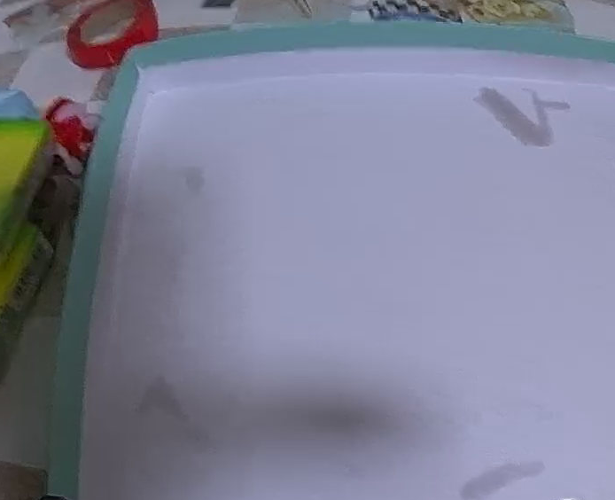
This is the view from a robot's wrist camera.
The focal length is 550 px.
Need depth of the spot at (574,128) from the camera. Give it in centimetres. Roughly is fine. The depth is 24 cm.
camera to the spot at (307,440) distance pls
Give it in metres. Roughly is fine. Roughly 0.17 m from the viewpoint.
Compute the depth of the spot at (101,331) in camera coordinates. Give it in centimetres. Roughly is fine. Its depth is about 19 cm.
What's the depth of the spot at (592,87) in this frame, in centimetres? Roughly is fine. About 25 cm from the camera.
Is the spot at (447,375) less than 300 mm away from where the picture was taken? Yes
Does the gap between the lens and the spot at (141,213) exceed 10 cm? Yes
